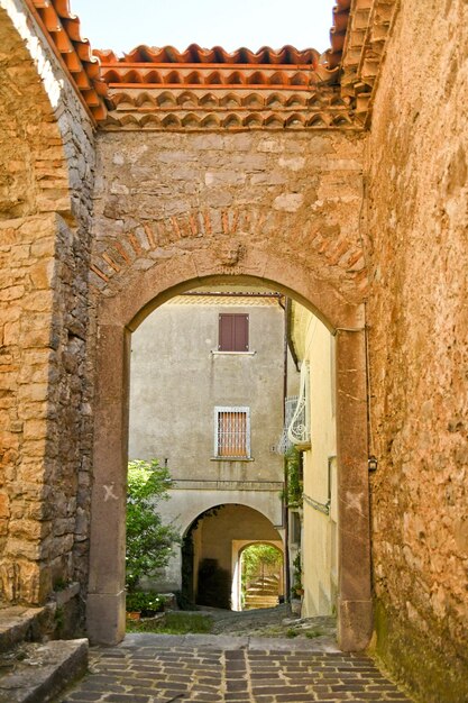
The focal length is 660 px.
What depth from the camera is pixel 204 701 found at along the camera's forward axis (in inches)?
151

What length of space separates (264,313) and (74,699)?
15.1 meters

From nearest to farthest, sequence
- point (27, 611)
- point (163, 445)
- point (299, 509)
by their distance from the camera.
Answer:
point (27, 611) < point (299, 509) < point (163, 445)

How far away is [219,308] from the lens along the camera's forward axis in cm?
1856

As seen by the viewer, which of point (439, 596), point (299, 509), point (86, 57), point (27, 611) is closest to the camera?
point (439, 596)

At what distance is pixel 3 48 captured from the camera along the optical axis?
423 centimetres

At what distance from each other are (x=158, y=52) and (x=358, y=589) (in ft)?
15.5

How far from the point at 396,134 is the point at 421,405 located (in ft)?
6.16

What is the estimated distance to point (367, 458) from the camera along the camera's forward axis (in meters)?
5.22

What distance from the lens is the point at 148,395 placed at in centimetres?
1794

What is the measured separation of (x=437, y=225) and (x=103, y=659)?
3.67 m

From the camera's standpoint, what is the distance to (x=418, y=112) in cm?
384

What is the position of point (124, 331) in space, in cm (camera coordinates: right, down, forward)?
(-91, -16, 550)

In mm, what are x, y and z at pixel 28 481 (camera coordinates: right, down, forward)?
(-1391, 878, 4488)

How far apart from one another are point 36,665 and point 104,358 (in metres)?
2.44

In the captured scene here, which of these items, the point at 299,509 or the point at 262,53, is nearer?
the point at 262,53

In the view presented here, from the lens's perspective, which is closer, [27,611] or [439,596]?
[439,596]

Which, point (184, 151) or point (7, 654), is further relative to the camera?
point (184, 151)

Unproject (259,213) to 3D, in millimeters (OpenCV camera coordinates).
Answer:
(219, -1166, 5621)

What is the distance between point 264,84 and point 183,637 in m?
4.75

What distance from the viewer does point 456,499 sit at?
121 inches

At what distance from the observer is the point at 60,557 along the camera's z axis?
4.79 meters

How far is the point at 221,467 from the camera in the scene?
17.5m
